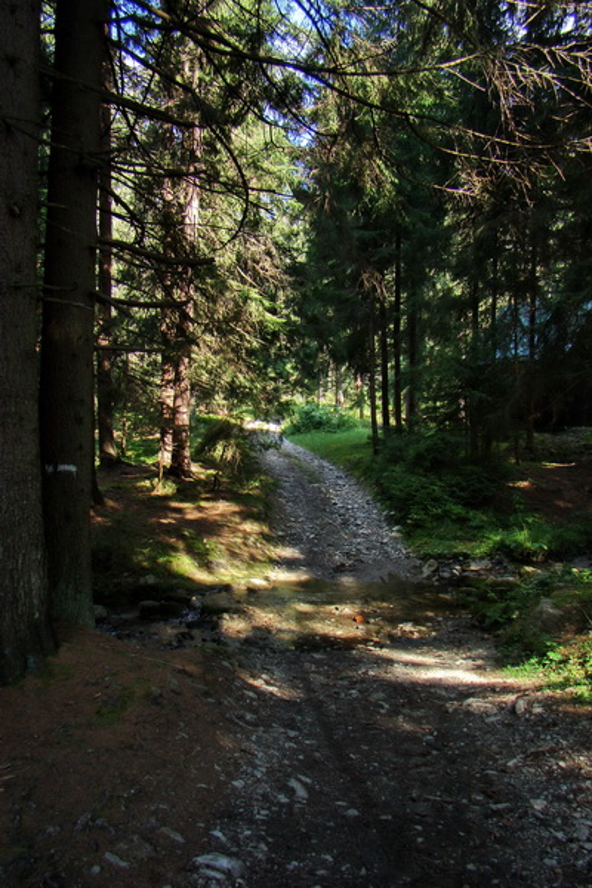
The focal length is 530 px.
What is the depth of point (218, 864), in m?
2.555
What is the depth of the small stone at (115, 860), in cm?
245.5
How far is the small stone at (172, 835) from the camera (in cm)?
270.7
